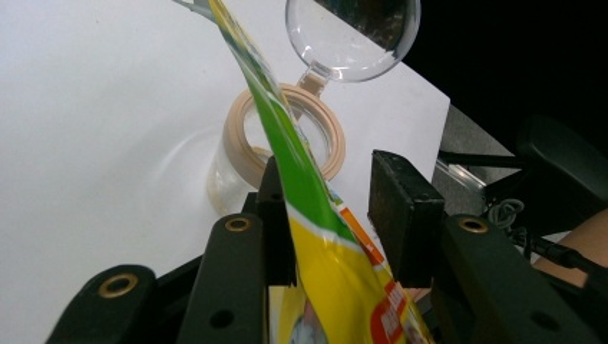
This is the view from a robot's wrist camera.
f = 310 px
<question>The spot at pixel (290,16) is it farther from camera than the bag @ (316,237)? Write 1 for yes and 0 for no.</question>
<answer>1</answer>
